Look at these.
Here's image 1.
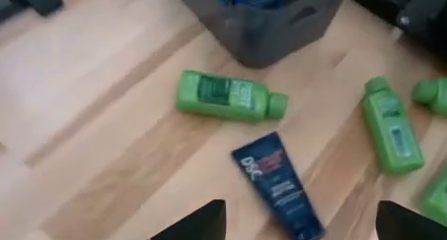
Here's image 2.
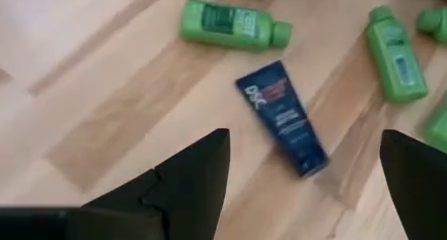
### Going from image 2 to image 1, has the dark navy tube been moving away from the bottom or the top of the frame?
the top

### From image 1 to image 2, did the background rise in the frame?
yes

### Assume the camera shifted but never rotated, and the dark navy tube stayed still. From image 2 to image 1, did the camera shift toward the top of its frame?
yes

